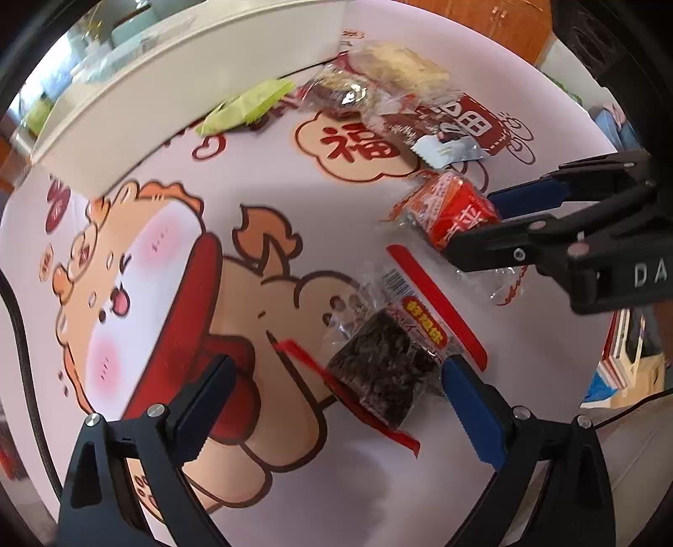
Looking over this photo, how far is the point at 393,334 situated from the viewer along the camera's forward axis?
10.9cm

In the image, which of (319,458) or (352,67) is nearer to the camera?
(319,458)

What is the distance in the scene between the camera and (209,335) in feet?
0.406

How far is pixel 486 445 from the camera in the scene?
0.063m

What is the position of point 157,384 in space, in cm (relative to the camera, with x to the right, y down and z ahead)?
(-10.1, 5.7, 11.4)

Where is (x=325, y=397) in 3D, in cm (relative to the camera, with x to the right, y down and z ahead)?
(-0.4, 5.4, 11.7)

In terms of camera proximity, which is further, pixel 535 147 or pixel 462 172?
pixel 535 147

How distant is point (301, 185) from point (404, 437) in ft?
0.505

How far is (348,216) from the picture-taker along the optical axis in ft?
0.473

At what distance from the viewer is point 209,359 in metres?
0.120

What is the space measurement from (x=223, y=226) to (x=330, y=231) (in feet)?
0.211

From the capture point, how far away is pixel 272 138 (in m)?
0.162

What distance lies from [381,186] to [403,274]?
0.059 meters

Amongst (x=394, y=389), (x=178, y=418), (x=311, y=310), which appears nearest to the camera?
(x=178, y=418)

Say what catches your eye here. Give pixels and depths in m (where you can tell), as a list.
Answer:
- pink cartoon-printed tablecloth [295, 177]: 0.152 m
- clear wrapper [379, 362]

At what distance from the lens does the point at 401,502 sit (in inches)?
3.94

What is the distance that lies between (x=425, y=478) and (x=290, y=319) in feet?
0.374

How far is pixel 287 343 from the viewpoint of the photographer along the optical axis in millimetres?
124
